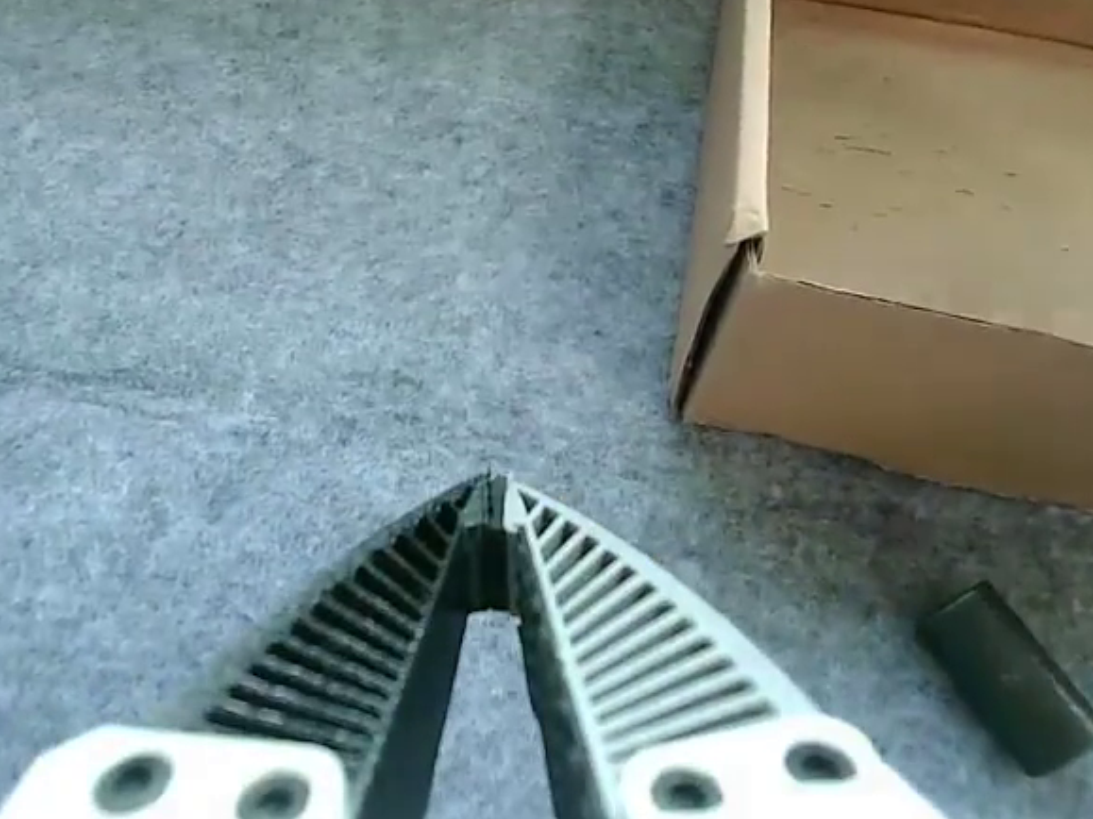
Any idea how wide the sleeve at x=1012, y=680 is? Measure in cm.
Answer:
approximately 1.8cm
